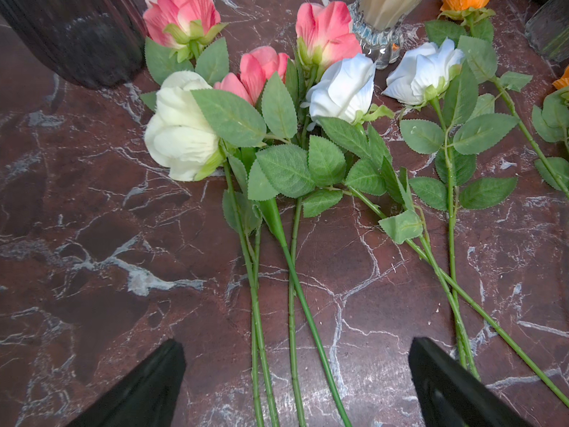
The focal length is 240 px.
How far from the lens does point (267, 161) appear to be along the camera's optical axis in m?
0.205

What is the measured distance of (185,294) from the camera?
226mm

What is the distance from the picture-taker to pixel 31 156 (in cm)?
24.1

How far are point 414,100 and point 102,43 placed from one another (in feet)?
1.049

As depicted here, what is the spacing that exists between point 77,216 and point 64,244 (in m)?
0.025

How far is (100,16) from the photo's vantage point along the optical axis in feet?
0.703

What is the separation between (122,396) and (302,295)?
0.169m

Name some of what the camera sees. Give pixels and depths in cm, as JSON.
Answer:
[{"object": "cream rose", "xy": [181, 126], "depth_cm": 19.3}]

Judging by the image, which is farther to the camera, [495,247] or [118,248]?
[495,247]

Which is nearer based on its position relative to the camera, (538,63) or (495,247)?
(495,247)

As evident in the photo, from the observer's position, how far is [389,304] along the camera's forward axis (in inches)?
9.40

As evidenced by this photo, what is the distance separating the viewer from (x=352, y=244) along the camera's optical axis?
0.249 metres

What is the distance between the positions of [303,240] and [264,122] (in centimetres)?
11.3

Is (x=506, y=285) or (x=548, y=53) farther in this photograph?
(x=548, y=53)

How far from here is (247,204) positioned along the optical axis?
8.93 inches

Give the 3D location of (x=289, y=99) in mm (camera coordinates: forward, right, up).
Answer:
(219, 6, 98)

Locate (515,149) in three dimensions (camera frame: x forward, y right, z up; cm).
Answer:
(29.5, 30.2, 7.8)

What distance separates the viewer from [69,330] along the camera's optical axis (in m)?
0.213
